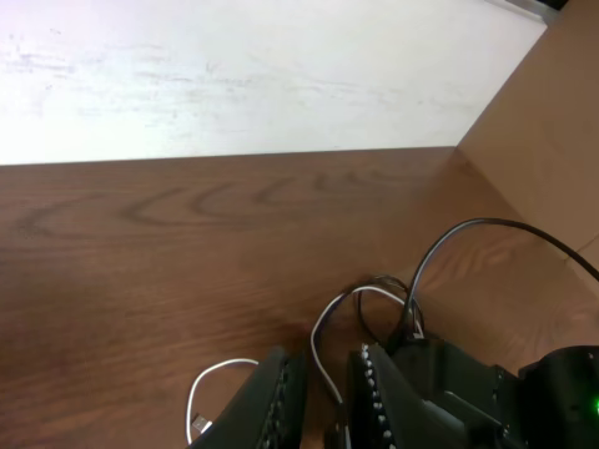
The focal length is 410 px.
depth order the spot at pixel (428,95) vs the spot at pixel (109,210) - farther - the spot at pixel (428,95)
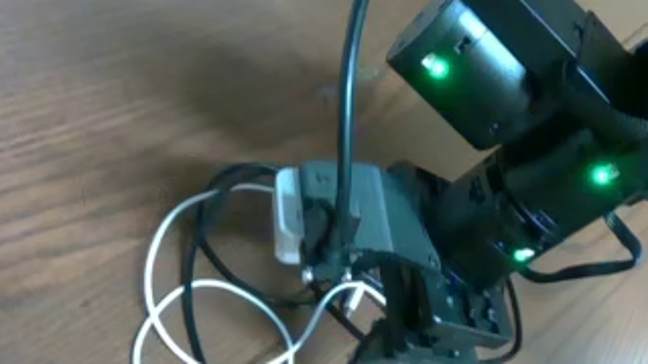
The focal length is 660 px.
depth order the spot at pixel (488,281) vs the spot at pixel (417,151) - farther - the spot at pixel (417,151)
